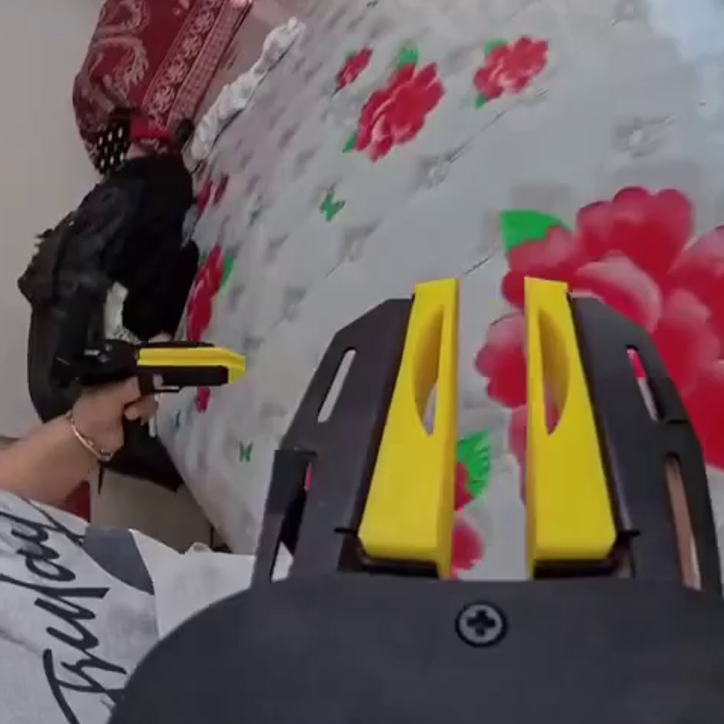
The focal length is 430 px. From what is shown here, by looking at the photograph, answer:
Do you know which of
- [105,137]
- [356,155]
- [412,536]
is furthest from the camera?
[105,137]

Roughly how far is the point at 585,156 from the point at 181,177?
3.690 feet

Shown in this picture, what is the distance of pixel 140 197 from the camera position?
1.005m

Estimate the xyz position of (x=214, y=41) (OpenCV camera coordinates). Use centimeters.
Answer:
(-73.9, -136.1, 153.3)

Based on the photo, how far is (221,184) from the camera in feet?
3.090

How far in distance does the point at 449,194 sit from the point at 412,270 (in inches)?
3.05

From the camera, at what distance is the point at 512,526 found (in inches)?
10.63

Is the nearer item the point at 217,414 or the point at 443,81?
the point at 443,81

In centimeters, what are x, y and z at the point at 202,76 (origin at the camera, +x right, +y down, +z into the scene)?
(-75.9, -118.0, 155.4)

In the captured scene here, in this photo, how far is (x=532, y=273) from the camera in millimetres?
282

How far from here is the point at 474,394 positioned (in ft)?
1.020

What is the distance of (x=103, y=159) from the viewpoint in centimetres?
175.1

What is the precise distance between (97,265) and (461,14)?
0.983 m

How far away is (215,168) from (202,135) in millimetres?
371

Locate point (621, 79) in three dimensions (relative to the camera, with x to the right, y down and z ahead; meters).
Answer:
(0.190, -0.214, 0.235)

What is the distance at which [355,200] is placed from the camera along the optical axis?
478 millimetres

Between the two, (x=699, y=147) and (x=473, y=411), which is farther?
(x=473, y=411)

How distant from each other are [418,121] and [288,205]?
263 millimetres

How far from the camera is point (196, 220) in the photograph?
40.91 inches

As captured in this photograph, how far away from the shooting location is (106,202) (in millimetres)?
976

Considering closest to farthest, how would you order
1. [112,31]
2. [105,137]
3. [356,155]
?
1. [356,155]
2. [112,31]
3. [105,137]

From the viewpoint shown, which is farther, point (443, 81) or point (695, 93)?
point (443, 81)

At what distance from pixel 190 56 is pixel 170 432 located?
1.606 m
